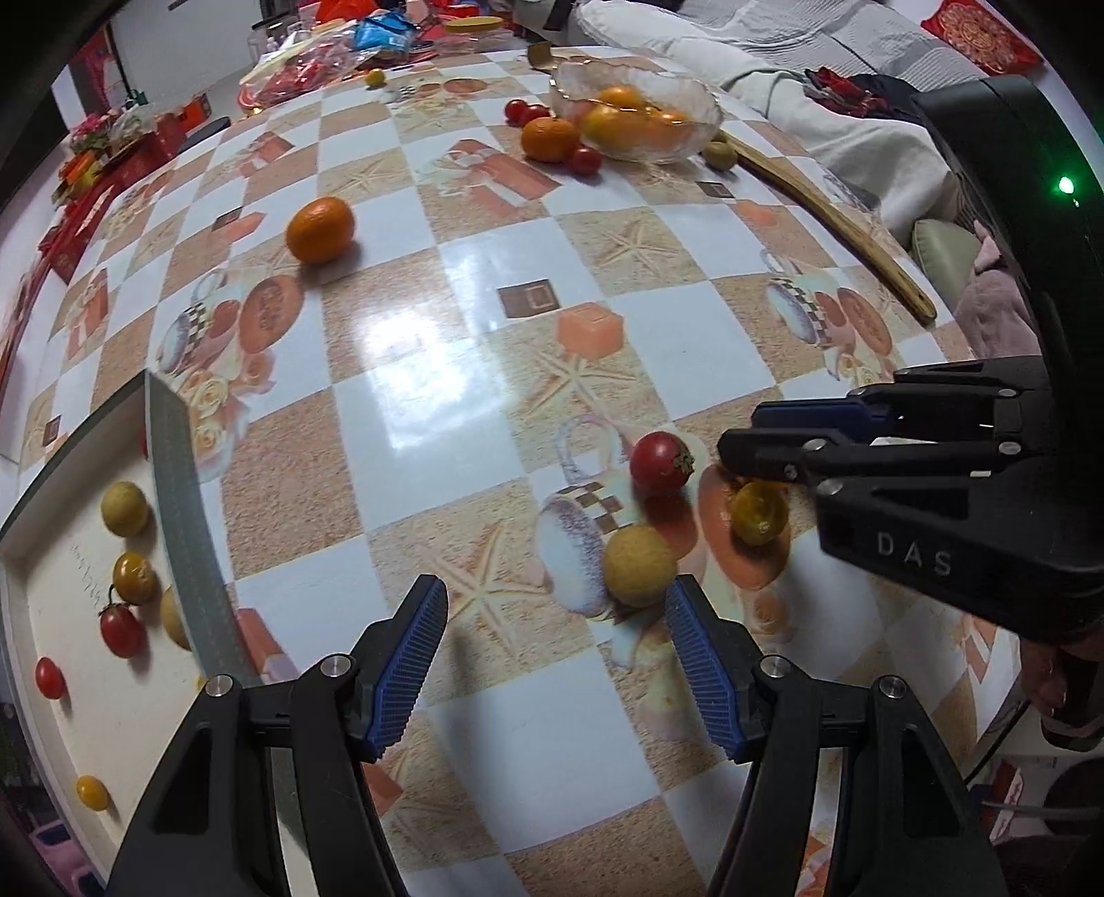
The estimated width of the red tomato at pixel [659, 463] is 2.4 cm.
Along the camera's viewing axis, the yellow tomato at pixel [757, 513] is 14.5 cm out.
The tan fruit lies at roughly 12.9 cm from the camera.
